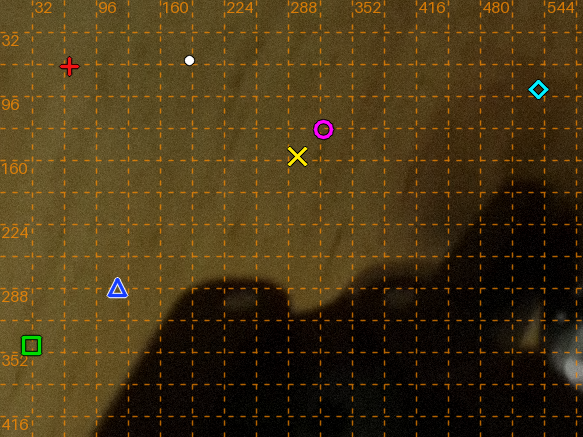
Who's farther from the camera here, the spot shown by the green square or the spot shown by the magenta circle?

spot shown by the green square

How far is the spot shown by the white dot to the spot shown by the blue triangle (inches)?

1.8

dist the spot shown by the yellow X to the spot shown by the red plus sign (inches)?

1.5

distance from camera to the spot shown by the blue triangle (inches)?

7.2

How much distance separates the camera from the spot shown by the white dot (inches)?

6.2

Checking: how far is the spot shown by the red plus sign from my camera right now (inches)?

6.5

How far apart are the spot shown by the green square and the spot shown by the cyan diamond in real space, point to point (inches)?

4.2

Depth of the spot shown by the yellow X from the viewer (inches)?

6.3

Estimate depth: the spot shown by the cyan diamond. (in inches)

5.6

